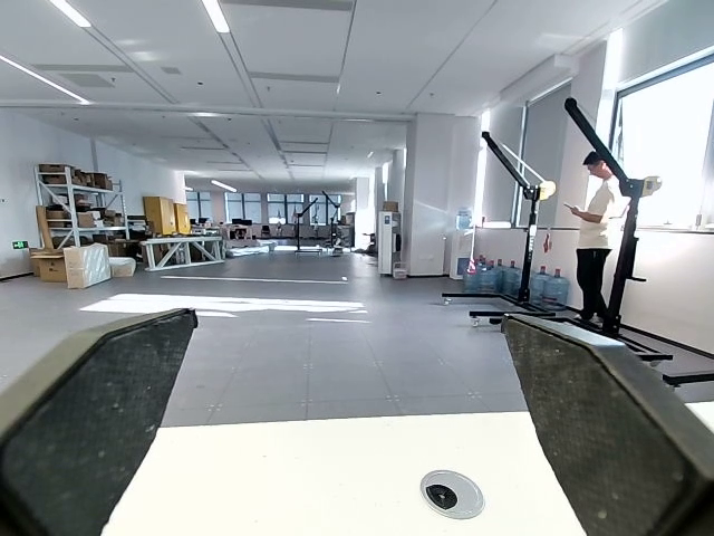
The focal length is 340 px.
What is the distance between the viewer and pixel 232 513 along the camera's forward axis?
0.299m

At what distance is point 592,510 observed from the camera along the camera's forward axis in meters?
0.064

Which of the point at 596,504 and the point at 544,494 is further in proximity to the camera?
the point at 544,494

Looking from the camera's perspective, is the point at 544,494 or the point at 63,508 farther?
the point at 544,494

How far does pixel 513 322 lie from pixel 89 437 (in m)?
0.096

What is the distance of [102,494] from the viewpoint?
0.215ft

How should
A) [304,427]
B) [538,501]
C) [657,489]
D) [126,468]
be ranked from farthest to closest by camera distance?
[304,427]
[538,501]
[126,468]
[657,489]

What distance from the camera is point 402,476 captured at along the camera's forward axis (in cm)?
34.1

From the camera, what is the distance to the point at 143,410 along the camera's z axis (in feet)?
0.253

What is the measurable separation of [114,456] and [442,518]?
30.4cm

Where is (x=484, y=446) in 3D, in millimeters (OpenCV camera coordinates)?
(146, 175, 388)

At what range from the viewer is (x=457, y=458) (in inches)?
14.49

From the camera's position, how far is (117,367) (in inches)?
2.67

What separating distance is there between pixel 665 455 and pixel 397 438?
38.0 cm

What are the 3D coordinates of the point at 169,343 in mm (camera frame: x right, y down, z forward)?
(-47, 13, 85)

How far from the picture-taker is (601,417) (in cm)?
6.2

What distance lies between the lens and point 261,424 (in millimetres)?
421

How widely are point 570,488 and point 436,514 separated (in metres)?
0.277

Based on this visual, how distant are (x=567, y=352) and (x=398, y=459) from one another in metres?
0.341

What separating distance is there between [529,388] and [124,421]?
92 millimetres

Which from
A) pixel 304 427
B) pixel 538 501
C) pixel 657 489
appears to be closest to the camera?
pixel 657 489

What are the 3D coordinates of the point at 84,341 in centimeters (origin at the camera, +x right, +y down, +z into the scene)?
(-5.1, 0.9, 6.4)
